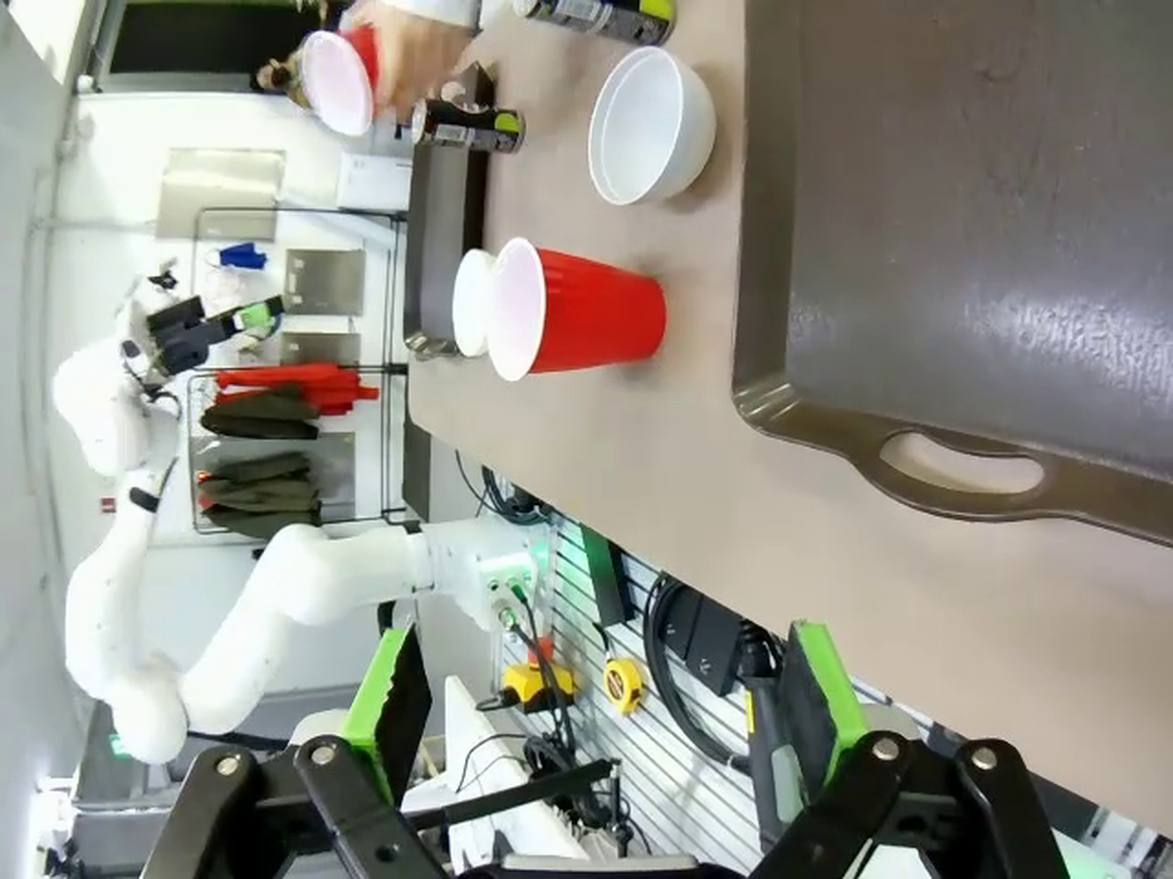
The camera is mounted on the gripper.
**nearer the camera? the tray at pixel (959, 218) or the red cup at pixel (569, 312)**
Going with the tray.

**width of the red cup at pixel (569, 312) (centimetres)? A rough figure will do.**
I'd put it at 8 cm.

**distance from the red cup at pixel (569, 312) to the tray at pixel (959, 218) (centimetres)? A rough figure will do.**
I get 24 cm.

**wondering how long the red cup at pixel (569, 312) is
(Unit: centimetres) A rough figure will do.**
It comes to about 13 cm.

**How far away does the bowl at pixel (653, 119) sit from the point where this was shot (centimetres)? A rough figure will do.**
45 cm.

